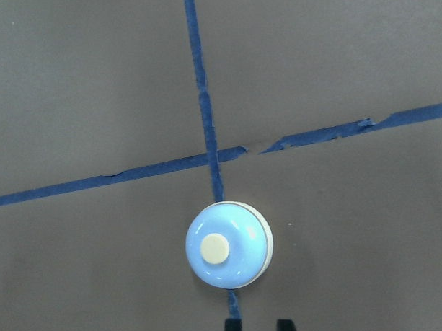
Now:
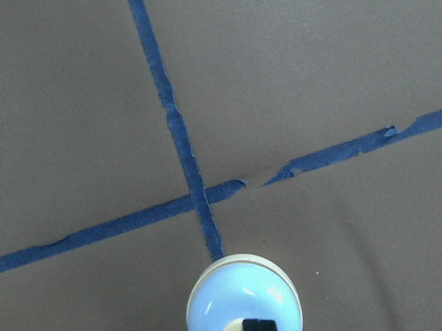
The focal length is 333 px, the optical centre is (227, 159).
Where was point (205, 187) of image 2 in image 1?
[218, 149]
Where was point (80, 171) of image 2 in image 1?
[136, 129]
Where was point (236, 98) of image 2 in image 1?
[250, 86]
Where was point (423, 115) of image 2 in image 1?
[397, 112]
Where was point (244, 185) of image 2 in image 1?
[245, 151]
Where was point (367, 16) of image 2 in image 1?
[363, 29]
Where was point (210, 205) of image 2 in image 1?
[219, 163]
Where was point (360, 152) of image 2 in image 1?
[339, 136]
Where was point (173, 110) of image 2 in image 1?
[204, 91]
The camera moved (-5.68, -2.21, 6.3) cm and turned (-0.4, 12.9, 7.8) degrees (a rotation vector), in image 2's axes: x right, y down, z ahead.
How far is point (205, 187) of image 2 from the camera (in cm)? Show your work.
Match in image 1: (218, 149)
Lens distortion: small
Corrected for the turn = (218, 149) rotated by (0.4, -12.9, -7.8) degrees = (140, 153)
Disparity in x = 140 - 205 = -65 px
Pixels from centre = 140 - 227 = -87 px
Depth = (focal length * move right - pixels from centre * move ahead) / disparity = (333 * (-5.68) - (-87) * 6.3) / (-65) = (-1891.44 - (-548.1)) / (-65) = -1343.34 / (-65) = 20.7 cm
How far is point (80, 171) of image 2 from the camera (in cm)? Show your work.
Match in image 1: (136, 129)
Lens distortion: small
Corrected for the turn = (136, 129) rotated by (0.4, -12.9, -7.8) degrees = (45, 143)
Disparity in x = 45 - 80 = -35 px
Pixels from centre = 45 - 227 = -182 px
Depth = (focal length * move right - pixels from centre * move ahead) / disparity = (333 * (-5.68) - (-182) * 6.3) / (-35) = (-1891.44 - (-1146.6)) / (-35) = -744.84 / (-35) = 21.3 cm
